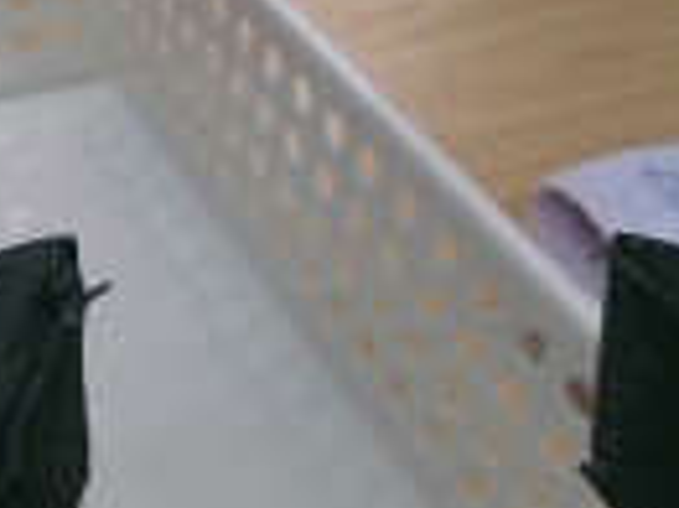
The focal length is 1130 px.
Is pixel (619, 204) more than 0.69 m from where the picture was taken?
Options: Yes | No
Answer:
No
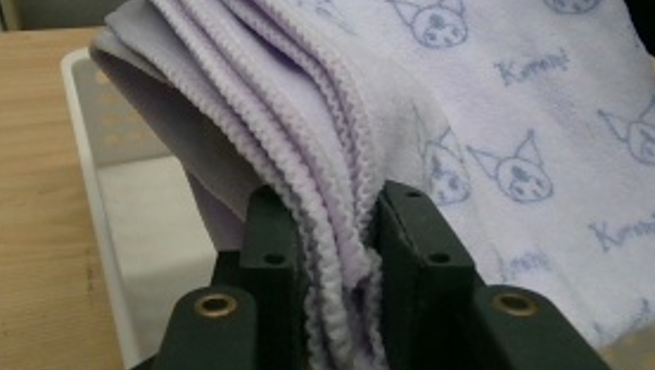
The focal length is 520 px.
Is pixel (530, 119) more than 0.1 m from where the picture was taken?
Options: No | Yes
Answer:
Yes
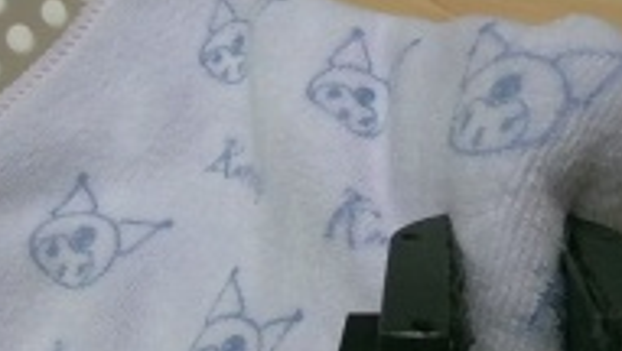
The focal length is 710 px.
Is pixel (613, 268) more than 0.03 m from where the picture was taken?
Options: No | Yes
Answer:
Yes
